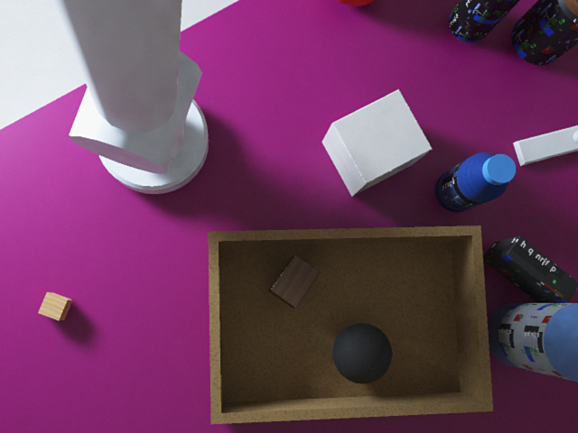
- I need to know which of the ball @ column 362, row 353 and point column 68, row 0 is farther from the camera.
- Looks like the ball @ column 362, row 353.
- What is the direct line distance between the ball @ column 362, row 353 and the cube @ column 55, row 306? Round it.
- Around 34 centimeters, point to point.
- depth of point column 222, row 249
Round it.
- Its depth is about 77 centimeters.
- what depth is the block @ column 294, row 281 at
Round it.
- It's about 72 centimeters away.
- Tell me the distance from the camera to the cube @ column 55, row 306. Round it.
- Close to 73 centimeters.
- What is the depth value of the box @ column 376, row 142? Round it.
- Approximately 72 centimeters.
